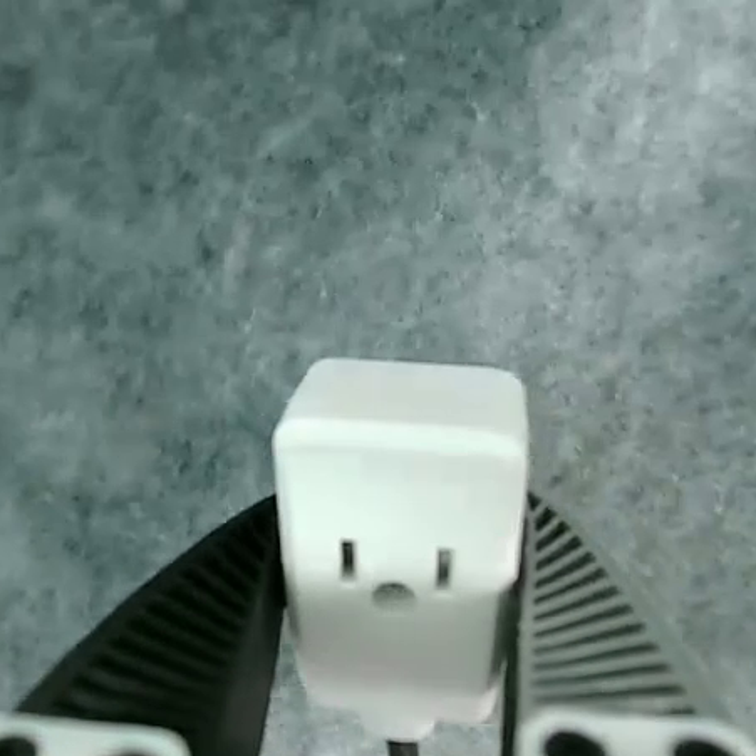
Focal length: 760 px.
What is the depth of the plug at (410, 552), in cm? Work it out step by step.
True size ≈ 3.2 cm
Edges: (282, 545), (518, 558)
Size in pixels = sqrt((518 - 282)^2 + (558 - 545)^2) = 236 px
Distance from the camera = focal length * true size / size in pixels = 760 * 3.2 / 236 = 10.3 cm
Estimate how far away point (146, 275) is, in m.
0.14
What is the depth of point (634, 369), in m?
0.14
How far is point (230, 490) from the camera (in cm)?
15.2
